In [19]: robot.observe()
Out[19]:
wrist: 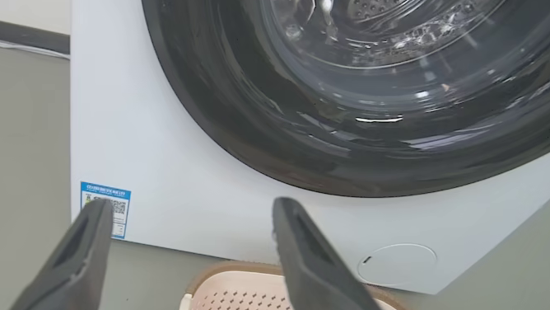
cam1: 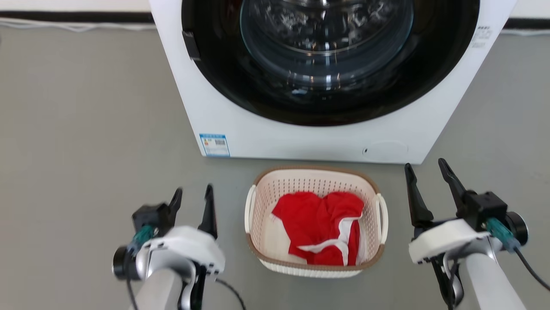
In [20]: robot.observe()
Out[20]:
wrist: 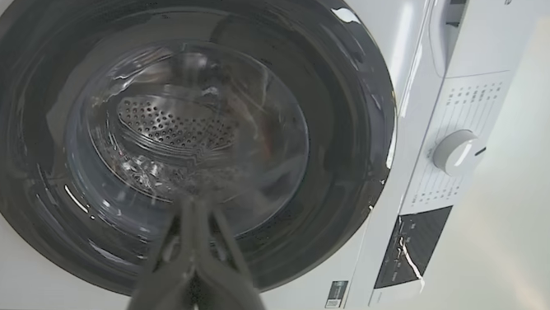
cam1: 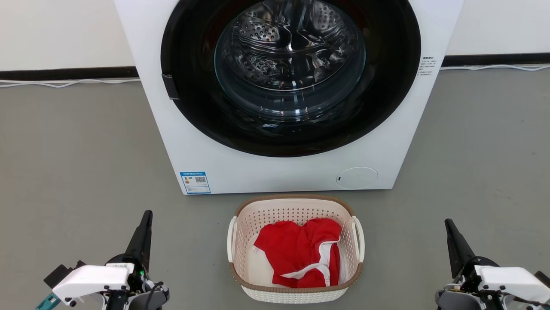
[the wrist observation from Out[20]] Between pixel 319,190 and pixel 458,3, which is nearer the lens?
Pixel 458,3.
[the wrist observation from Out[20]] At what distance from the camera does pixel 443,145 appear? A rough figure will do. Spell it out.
Twenty-one inches.
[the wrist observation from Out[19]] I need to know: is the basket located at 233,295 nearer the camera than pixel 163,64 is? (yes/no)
No.
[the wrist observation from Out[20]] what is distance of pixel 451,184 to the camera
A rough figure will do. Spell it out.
Twenty-three inches.
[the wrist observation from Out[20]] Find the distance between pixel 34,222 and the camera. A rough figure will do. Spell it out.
Nineteen inches.
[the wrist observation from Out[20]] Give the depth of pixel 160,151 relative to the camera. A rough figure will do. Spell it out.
Twenty inches.
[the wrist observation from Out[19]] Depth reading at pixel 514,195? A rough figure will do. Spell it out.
Twenty-two inches.
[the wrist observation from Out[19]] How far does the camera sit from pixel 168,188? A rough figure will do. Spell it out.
Twenty inches.
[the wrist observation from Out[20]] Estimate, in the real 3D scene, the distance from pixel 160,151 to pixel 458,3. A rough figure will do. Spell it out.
Fifteen inches.
